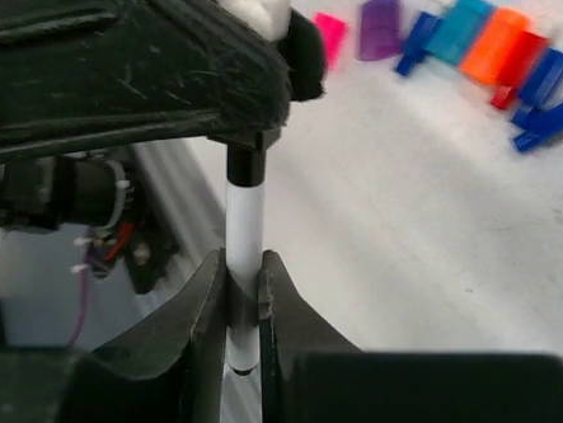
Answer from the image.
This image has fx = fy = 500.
If you measured straight from point [48, 121] to the thin white pen at pixel [243, 229] with a ruler, what would you get? A rough figure will do.
about 50 mm
How much is the distance from point [442, 263] to point [146, 98]? A rough figure will do.
about 191 mm
How far does the camera sit from the thin white pen at pixel [243, 229]? A rough figure will do.
about 124 mm
